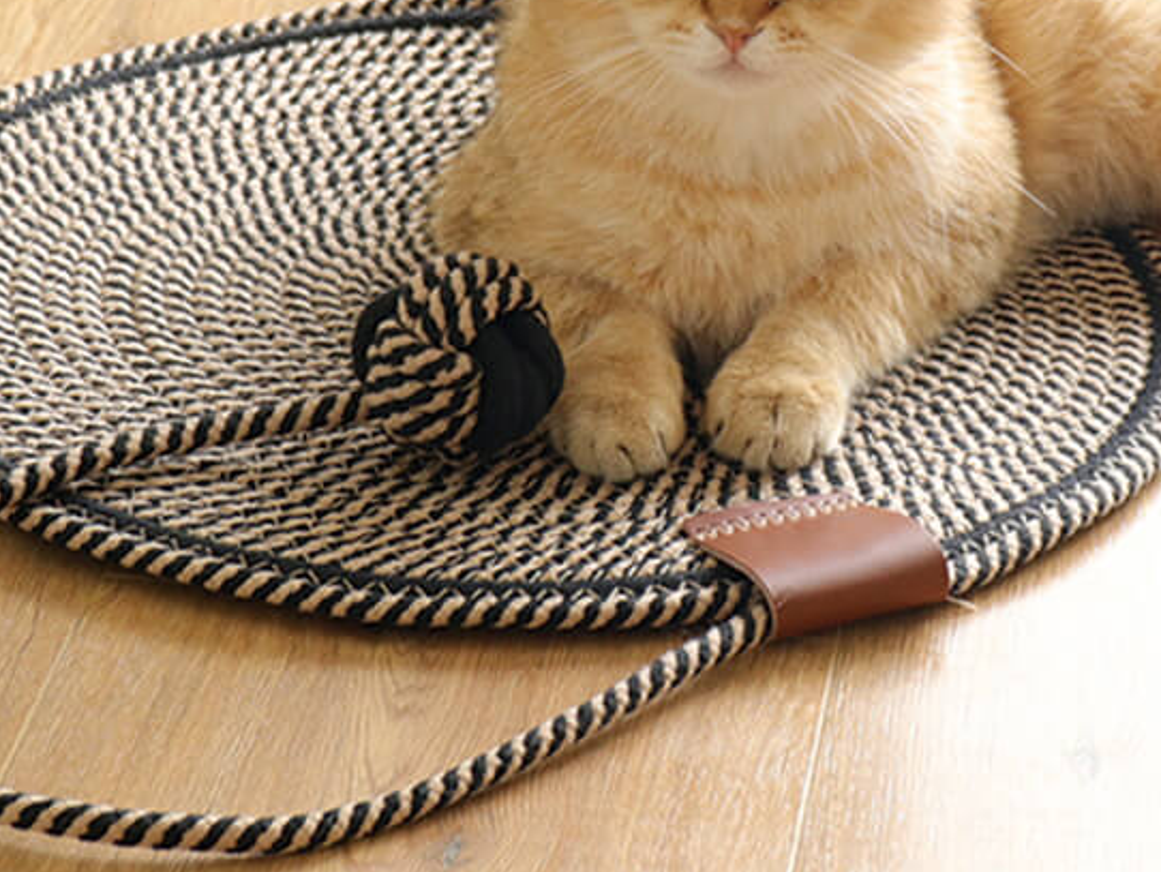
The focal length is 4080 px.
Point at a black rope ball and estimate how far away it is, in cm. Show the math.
Position in the image: (457, 356)
Edge pixels: (354, 361), (560, 354)
Size in the image = √((560 - 354)² + (361 - 354)²) = 206 px
Actual size ≈ 5.3 cm
Distance = focal length × actual size / size in the image = 4080 × 5.3 / 206 = 105.0 cm
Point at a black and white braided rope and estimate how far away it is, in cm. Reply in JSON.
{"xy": [219, 825], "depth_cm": 95.3}
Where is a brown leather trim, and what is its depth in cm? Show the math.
Position in the image: (825, 558)
Edge pixels: (682, 528), (947, 579)
Size in the image = √((947 - 682)² + (579 - 528)²) = 270 px
Actual size ≈ 6.8 cm
Distance = focal length × actual size / size in the image = 4080 × 6.8 / 270 = 102.8 cm
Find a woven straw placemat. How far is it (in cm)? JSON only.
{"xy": [234, 378], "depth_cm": 110.9}
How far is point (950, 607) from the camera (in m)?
1.034
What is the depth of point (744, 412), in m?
1.065
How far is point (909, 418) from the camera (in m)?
1.094
